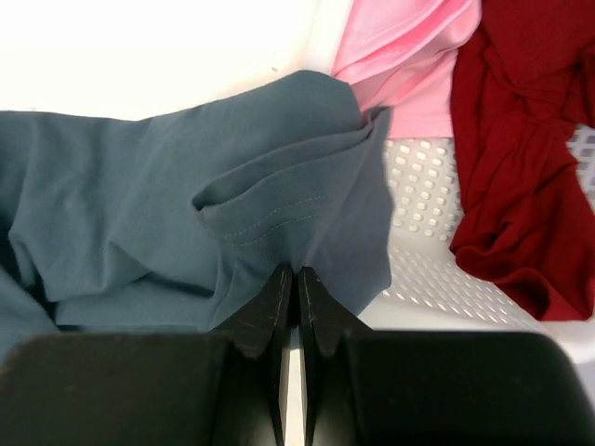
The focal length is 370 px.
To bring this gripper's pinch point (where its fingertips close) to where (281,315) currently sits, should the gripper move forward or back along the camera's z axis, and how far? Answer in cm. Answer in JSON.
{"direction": "back", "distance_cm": 5.5}

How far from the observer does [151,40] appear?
0.758 feet

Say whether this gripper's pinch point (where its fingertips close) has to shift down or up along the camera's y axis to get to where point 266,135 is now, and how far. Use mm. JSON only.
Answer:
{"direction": "up", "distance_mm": 59}

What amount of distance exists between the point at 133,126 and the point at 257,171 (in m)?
0.116

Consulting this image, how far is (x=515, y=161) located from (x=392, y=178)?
9.7 cm

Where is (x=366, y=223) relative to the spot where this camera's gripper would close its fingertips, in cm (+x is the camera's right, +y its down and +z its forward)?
(3.5, -2.0, 2.6)

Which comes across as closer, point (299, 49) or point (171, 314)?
point (171, 314)

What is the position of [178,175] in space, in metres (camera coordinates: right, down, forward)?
(-0.058, -0.023, 0.181)

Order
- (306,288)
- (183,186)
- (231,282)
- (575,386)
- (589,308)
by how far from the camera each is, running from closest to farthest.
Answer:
(575,386), (306,288), (231,282), (183,186), (589,308)

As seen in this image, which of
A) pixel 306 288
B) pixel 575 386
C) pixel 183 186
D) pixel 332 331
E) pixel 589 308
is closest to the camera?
pixel 575 386

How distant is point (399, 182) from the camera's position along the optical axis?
0.965 feet

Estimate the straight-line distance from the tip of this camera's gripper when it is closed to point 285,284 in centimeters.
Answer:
3.0

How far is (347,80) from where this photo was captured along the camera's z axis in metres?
0.171

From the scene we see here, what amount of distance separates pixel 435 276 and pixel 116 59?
260 millimetres

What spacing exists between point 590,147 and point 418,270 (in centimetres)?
16.6

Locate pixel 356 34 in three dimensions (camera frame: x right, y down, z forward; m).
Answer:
(0.029, -0.087, 0.169)

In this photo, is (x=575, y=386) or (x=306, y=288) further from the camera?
(x=306, y=288)

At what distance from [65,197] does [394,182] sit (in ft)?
0.755

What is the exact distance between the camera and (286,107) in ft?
0.530

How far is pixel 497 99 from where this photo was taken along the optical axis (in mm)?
277

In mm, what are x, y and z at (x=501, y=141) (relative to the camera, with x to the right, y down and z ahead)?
(162, -62, 284)

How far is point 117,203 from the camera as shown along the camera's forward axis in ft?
0.710

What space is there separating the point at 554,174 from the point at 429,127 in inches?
4.05

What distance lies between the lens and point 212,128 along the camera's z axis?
17.7 cm

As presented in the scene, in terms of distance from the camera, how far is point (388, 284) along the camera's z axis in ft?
0.616

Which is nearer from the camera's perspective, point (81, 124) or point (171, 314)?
point (171, 314)

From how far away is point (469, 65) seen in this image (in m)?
0.267
